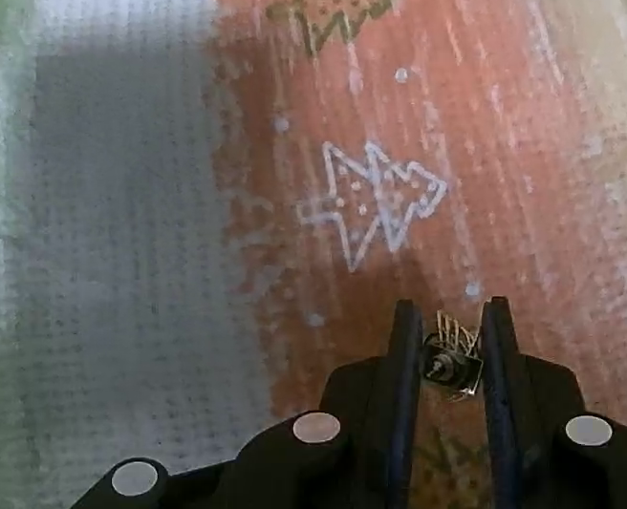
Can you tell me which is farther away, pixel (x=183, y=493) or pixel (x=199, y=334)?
That's pixel (x=199, y=334).

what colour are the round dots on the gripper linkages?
They're pale grey to off-white.

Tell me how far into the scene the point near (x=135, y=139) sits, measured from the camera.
The point near (x=135, y=139) sits about 17.0 cm away.

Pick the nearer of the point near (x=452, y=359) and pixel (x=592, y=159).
The point near (x=452, y=359), it seems.

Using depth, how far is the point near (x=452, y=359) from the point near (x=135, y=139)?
Best guess: 11.2 cm.

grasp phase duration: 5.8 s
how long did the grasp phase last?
5.8 s

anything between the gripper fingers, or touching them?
A small dark component with thin gold-coloured pins is between the fingertips.

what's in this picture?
A black two-fingered gripper over a woven, patterned surface in orange and grey, with a small dark part with gold-coloured pins between its fingers.

